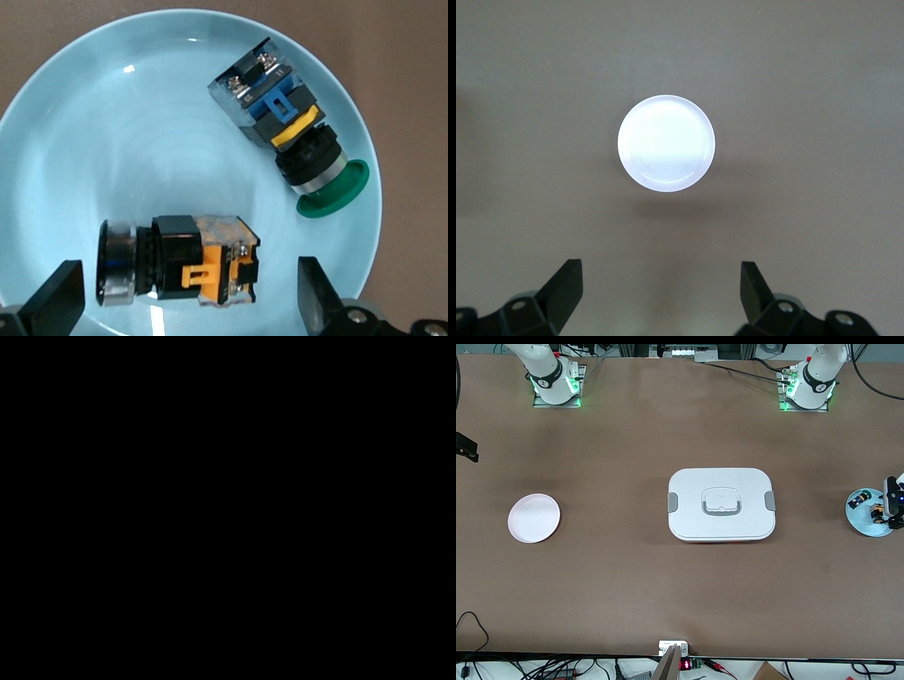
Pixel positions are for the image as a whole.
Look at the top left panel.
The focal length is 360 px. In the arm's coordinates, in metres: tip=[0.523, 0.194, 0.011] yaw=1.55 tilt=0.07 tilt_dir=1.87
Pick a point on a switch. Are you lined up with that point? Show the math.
Switch: at (179, 261)
Spot straight below the gripper: (192, 266)
Offset right in the picture ≈ -0.005 m
Offset up in the picture ≈ 0.009 m
Picture right, in the arm's axes = (cos(yaw), sin(yaw)) = (cos(1.55), sin(1.55)) = (0.021, 1.000)
Picture up, in the arm's axes = (-sin(yaw), cos(yaw)) = (-1.000, 0.021)
Move = offset right * picture right + offset up * picture up = -0.005 * (0.021, 1.000) + 0.009 * (-1.000, 0.021) = (-0.009, -0.005) m
Target = tip + move = (0.523, 0.194) + (-0.009, -0.005) = (0.514, 0.189) m
Distance to move = sqrt((-0.009)^2 + (-0.005)^2) = 0.010 m
Lined up (within 0.02 m)? 0.010 < 0.02, so yes
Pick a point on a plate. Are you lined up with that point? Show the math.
Plate: at (71, 145)
Spot straight below the gripper: (192, 266)
Offset right in the picture ≈ -0.057 m
Offset up in the picture ≈ 0.055 m
Picture right, in the arm's axes = (cos(yaw), sin(yaw)) = (cos(1.55), sin(1.55)) = (0.021, 1.000)
Picture up, in the arm's axes = (-sin(yaw), cos(yaw)) = (-1.000, 0.021)
Move = offset right * picture right + offset up * picture up = -0.057 * (0.021, 1.000) + 0.055 * (-1.000, 0.021) = (-0.056, -0.056) m
Target = tip + move = (0.523, 0.194) + (-0.056, -0.056) = (0.467, 0.138) m
Distance to move = sqrt((-0.056)^2 + (-0.056)^2) = 0.079 m
Lined up (within 0.02 m)? 0.079 >= 0.02, so no
